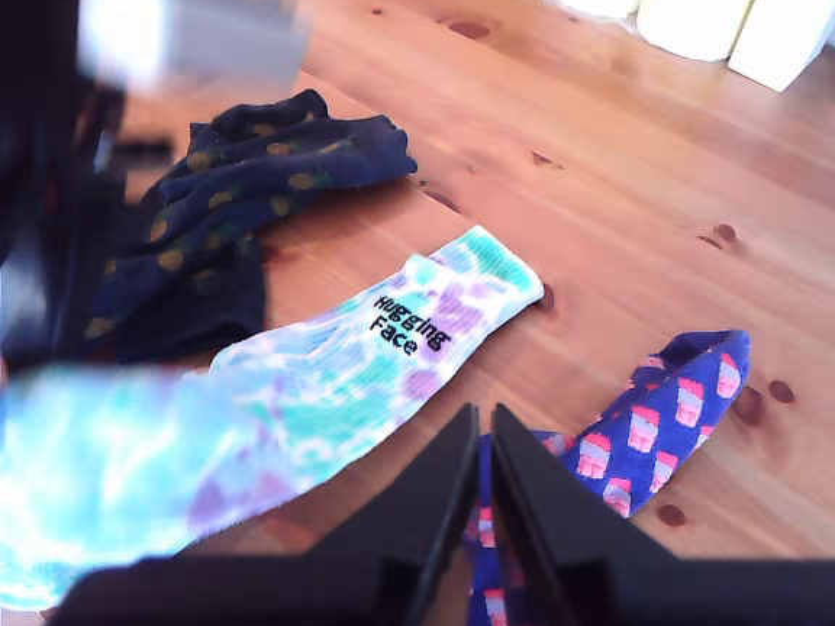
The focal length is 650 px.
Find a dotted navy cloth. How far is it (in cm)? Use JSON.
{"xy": [181, 291], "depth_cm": 38.8}
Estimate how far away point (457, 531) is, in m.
0.096
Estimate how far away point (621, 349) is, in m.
0.399
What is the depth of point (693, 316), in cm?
41.8
